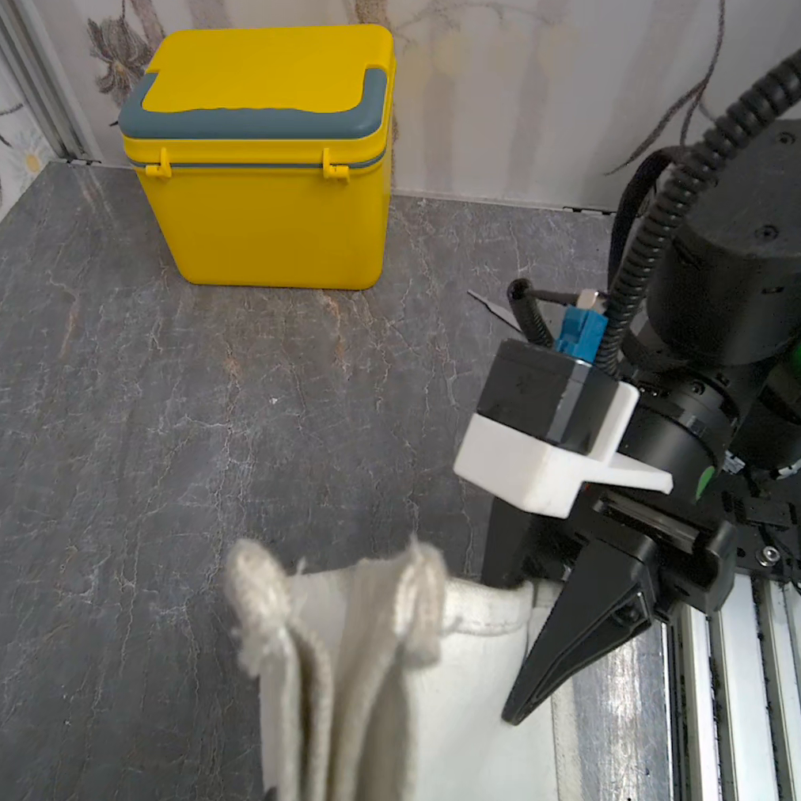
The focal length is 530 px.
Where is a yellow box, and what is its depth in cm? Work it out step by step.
Pixel: (258, 114)
Edge pixels: (125, 148), (390, 158)
Size in pixels = sqrt((390 - 125)^2 + (158 - 148)^2) = 265 px
True size ≈ 19.8 cm
Distance from the camera = focal length * true size / size in pixels = 530 * 19.8 / 265 = 39.6 cm
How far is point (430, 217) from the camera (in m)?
0.532
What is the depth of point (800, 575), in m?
0.335
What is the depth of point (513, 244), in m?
0.506
